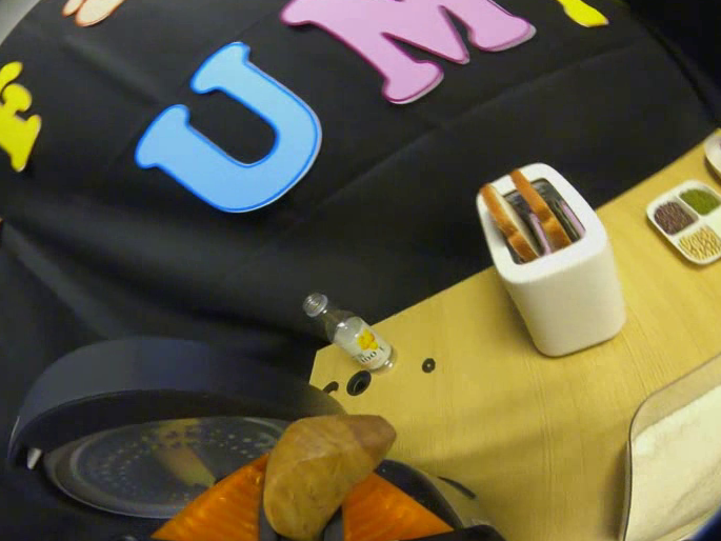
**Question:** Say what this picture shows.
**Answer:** A gripper with orange fingers holds a brown, potato-like object above a wooden table with a toaster and a clear bottle on it.

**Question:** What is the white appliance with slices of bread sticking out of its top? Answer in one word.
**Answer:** Toaster

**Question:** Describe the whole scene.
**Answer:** A light wooden table holds a white toaster with bread in it, a clear bottle with a yellow picture on its label, and a divided white dish of small colored pieces. In front, an orange-fingered gripper holds a brown object near a dark round container with its lid open. Behind the table is a black cloth with large colorful letters on it.

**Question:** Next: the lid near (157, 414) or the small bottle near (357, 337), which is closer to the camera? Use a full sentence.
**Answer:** Of the lid near (157, 414) and the small bottle near (357, 337), the lower depth value goes to the lid.

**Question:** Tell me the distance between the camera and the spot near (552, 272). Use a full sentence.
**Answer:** Measured from the camera, the spot near (552, 272) is 29.3 cm away.

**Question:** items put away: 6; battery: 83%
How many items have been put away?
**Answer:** 6 items have been put away.

